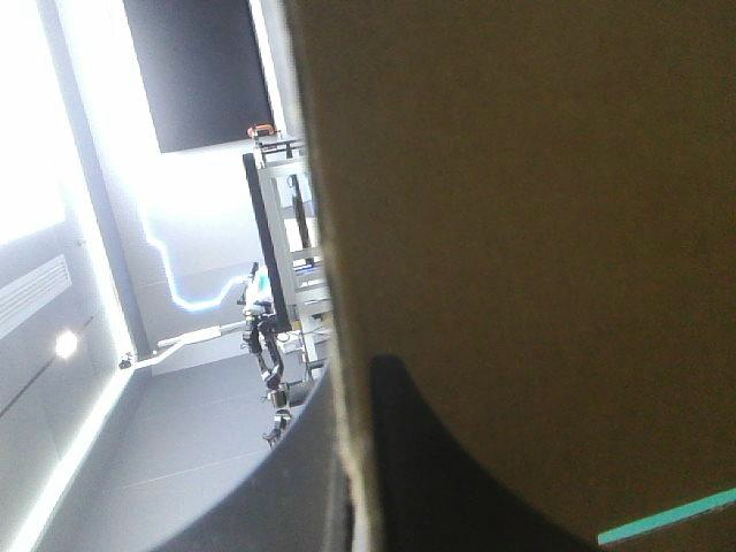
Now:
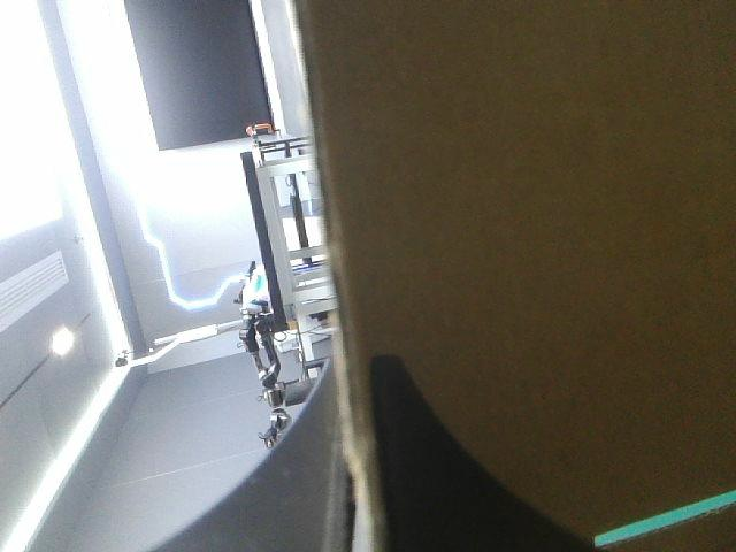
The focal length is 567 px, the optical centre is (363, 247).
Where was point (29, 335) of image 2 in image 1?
[32, 338]
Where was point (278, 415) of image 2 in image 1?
[282, 416]
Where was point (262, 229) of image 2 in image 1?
[264, 230]
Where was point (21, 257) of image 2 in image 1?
[23, 260]
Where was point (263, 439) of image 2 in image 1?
[267, 440]
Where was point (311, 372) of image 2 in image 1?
[314, 372]
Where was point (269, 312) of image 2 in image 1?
[272, 313]
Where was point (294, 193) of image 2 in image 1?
[296, 194]
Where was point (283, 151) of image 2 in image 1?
[284, 152]
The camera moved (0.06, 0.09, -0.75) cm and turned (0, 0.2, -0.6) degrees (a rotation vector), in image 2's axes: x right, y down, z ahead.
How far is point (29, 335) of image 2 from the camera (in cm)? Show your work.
Match in image 1: (32, 338)
Lens distortion: small
With the camera's turn undone = (32, 338) rotated by (0, -0.2, 0.6) degrees = (28, 335)
Disparity in x = 28 - 29 = -1 px, too small to triangulate
Depth ~ 335.8 cm
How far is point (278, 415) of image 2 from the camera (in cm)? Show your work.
Match in image 1: (282, 416)
Lens distortion: small
With the camera's turn undone = (282, 416) rotated by (0, -0.2, 0.6) degrees = (278, 415)
Disparity in x = 278 - 278 = 0 px, too small to triangulate
Depth ~ 269.4 cm
